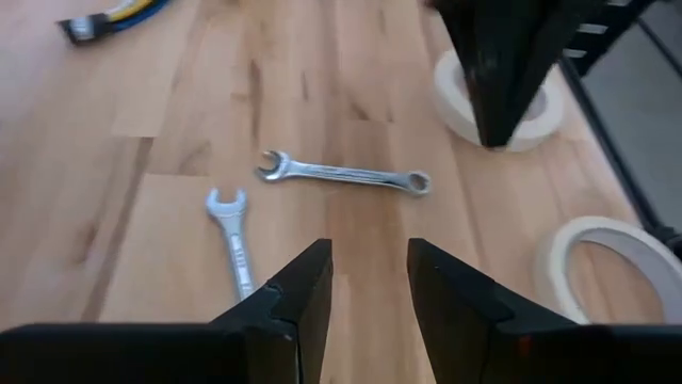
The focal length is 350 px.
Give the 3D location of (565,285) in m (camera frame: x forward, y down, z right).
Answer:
(0.204, 0.054, 0.132)

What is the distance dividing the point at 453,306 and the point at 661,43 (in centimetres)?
284.6

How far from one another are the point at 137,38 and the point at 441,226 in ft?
0.959

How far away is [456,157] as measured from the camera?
0.269 m

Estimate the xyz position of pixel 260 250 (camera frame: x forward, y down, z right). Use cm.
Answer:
(21.0, 3.3, -5.1)

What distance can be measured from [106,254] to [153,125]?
0.098 meters

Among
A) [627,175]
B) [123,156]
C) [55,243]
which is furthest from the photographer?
[627,175]

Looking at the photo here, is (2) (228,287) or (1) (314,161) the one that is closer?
(2) (228,287)

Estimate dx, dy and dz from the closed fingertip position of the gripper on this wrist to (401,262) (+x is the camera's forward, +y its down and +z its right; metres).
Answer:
(0.108, 0.023, 0.026)

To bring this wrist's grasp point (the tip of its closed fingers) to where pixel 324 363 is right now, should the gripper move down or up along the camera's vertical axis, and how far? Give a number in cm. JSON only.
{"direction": "down", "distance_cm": 7.0}

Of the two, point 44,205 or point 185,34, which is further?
point 185,34

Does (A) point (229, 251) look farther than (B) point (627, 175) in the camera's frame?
No

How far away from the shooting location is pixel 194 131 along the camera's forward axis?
0.249m

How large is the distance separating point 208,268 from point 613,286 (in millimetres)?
261

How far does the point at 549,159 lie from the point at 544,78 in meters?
0.156

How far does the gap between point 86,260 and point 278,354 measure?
199 millimetres

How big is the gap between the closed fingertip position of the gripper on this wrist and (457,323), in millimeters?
39

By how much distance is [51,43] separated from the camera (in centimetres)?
27.5

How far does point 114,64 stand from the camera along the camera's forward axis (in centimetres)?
27.3

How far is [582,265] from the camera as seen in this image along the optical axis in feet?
0.767

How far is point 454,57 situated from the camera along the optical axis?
0.999 feet

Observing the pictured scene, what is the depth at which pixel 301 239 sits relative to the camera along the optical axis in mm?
217

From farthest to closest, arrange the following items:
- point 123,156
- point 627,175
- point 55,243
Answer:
point 627,175 > point 123,156 > point 55,243

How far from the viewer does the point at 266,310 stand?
0.062 m

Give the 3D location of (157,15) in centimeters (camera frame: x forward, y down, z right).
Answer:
(31.0, -16.3, -16.9)

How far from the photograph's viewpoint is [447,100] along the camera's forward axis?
0.904ft

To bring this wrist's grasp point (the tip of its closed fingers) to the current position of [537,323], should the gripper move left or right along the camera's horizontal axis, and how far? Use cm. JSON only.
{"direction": "right", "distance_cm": 2.2}
